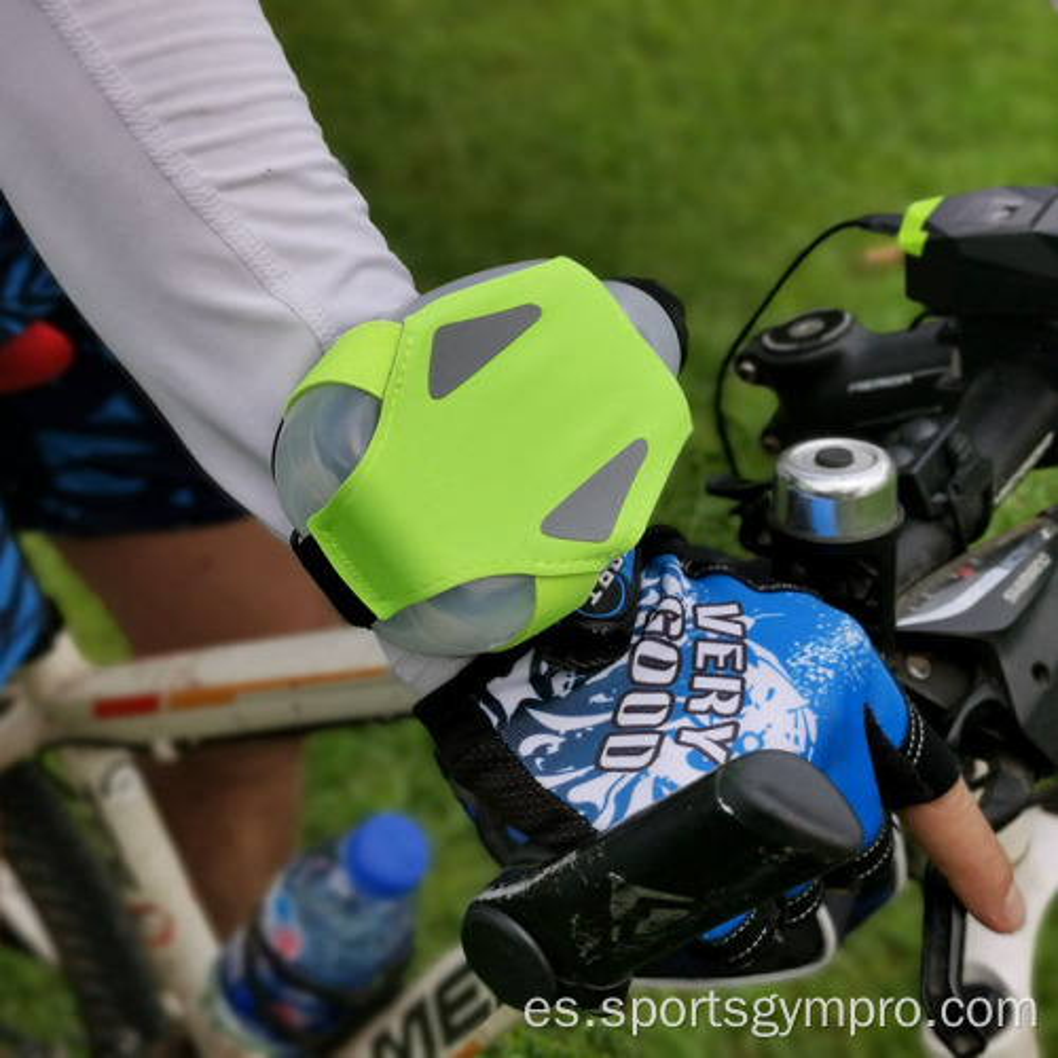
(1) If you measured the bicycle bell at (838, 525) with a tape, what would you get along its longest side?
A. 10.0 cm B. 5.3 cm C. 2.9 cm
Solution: B
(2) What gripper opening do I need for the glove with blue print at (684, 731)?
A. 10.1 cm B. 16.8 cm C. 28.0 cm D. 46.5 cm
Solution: A
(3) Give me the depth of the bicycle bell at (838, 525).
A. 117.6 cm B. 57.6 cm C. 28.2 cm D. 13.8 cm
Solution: B
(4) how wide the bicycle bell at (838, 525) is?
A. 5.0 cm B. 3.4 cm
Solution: B
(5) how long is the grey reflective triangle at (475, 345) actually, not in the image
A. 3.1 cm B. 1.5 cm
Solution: A
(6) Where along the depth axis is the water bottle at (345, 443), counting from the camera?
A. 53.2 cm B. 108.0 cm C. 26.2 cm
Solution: A
